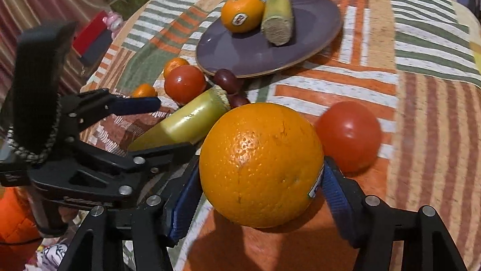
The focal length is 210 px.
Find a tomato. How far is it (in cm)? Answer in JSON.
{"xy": [349, 132], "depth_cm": 12.2}
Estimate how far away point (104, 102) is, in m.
0.15
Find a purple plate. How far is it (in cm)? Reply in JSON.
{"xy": [247, 54], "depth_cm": 24.6}
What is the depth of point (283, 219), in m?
0.09
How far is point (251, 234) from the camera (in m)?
0.12
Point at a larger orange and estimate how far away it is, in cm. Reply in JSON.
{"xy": [260, 164], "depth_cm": 8.3}
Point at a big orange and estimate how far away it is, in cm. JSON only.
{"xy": [242, 13], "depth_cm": 24.5}
